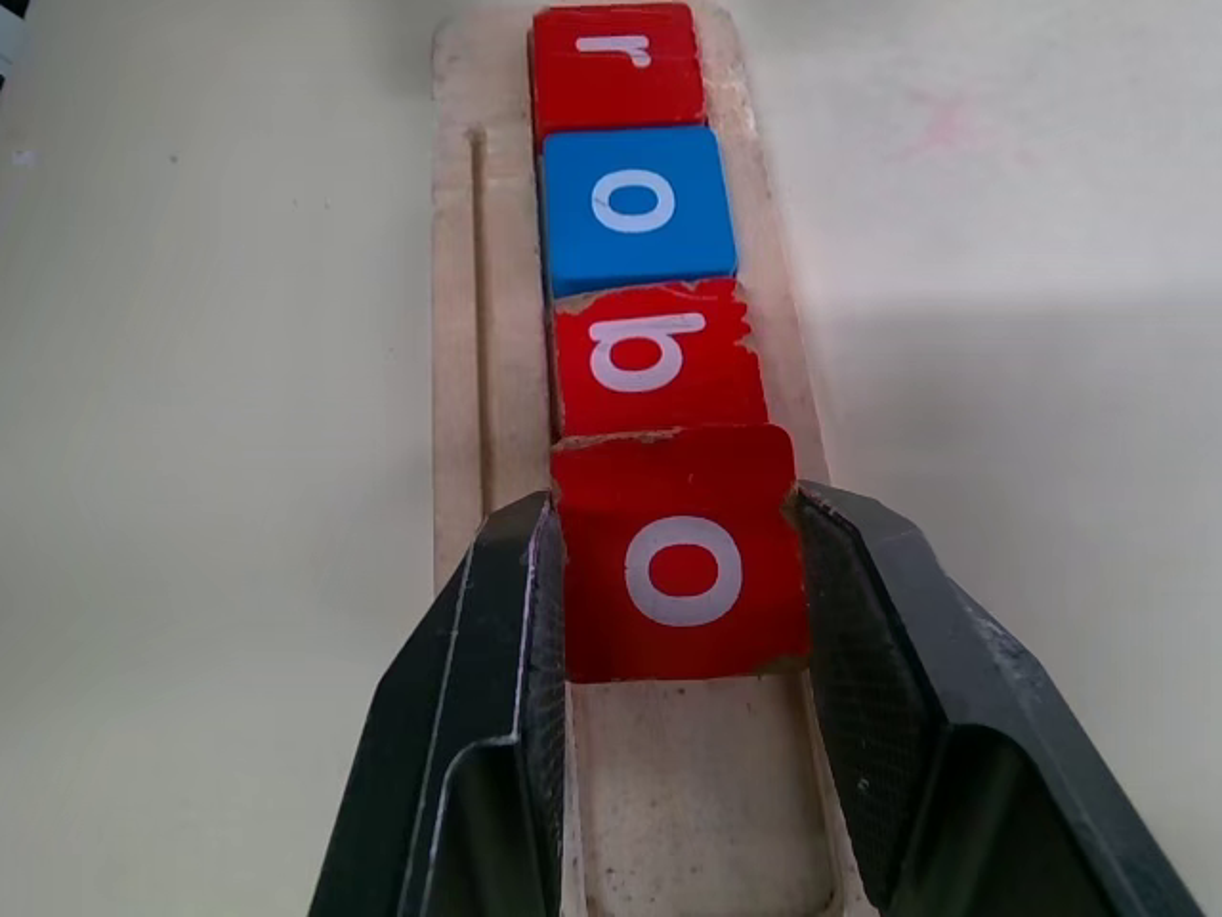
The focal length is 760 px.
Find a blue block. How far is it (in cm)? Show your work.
Location: (634, 199)
Edge pixels: (545, 217), (727, 195)
Size in the image = sqrt((727 - 545)^2 + (217 - 195)^2) = 183 px
True size ≈ 3.1 cm
Depth = focal length * true size / size in the image = 760 * 3.1 / 183 = 12.9 cm
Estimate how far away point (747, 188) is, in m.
0.131
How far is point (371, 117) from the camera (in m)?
0.148
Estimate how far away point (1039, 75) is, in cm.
15.0
